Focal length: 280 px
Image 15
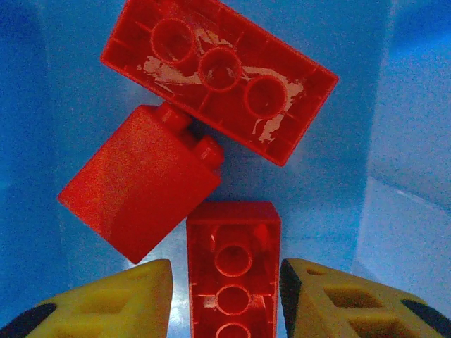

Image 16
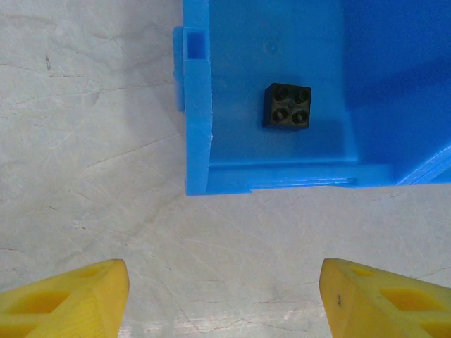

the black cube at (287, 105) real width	3.4 cm
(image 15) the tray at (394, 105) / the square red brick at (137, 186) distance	9.0 cm
